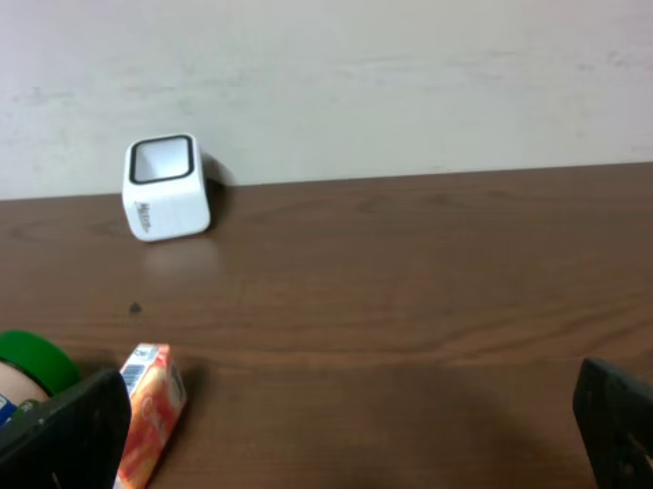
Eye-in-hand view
Counting pixel columns from the left edge, does the green-lidded jar at (19,371) come after the middle column?
=> no
Looking at a transparency of this image from its reverse side, is the green-lidded jar at (19,371) to the right or left?
=> right
Measuring sideways from the orange box at (150,372), which edge of the frame, right or left, could a ruler reach in the shortest distance?
=> left
